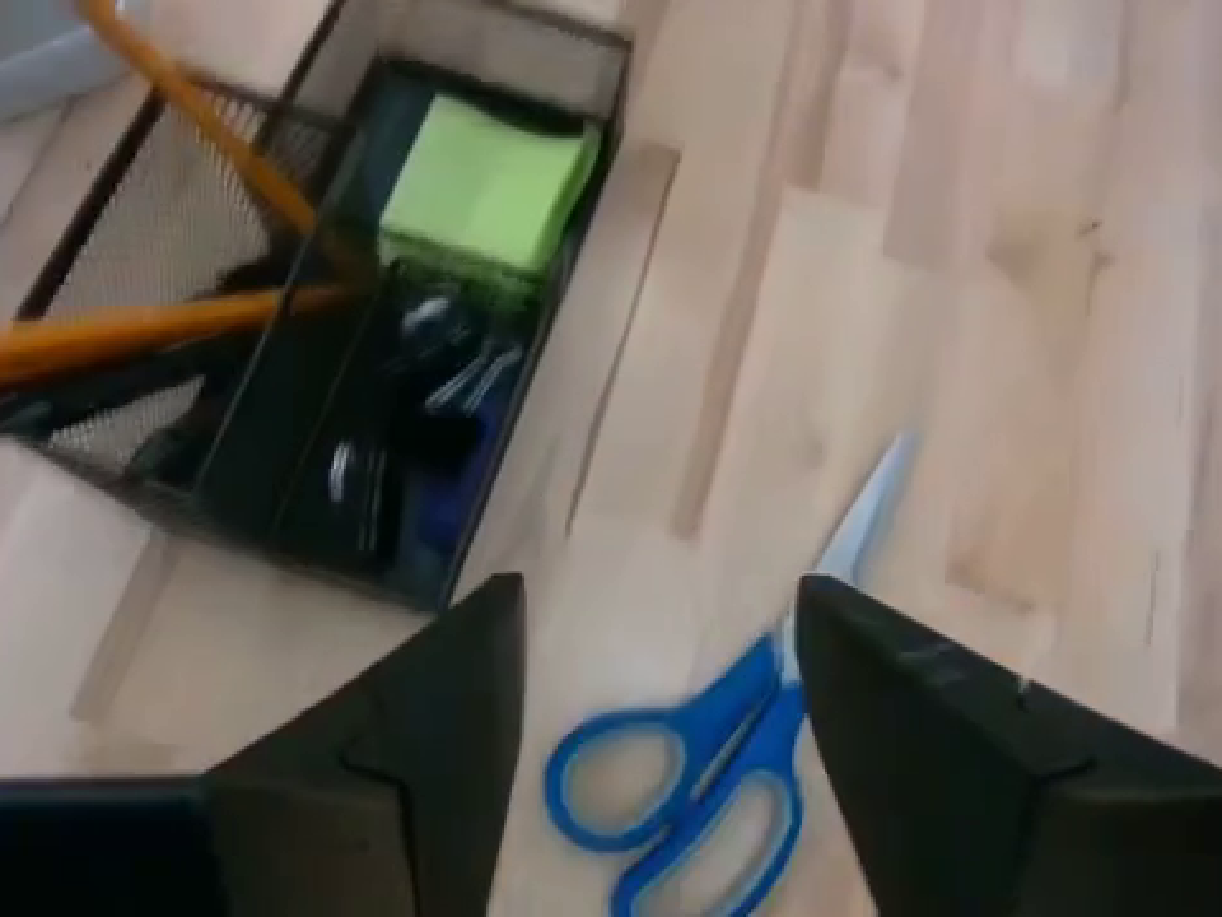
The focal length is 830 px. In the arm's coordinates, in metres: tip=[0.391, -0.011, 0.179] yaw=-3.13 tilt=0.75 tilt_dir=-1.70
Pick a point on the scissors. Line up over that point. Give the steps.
Scissors: pixel (731, 727)
Spot straight below the gripper: (572, 712)
Offset right in the image ≈ 0.042 m
Offset up in the image ≈ -0.003 m
Image right, in the arm's axes = (cos(yaw), sin(yaw)) = (cos(-3.13), sin(-3.13)) = (-1.000, -0.012)
Image up, in the arm's axes = (-sin(yaw), cos(yaw)) = (0.012, -1.000)
Move = offset right × image right + offset up × image up = 0.042 × (-1.000, -0.012) + (-0.003) × (0.012, -1.000) = (-0.042, 0.002) m
Goal = tip + move = (0.391, -0.011) + (-0.042, 0.002) = (0.349, -0.009) m
Distance to move = √((-0.042)² + 0.002²) = 0.042 m
Lined up already (within 0.02 m)? 0.042 ≥ 0.02, so no
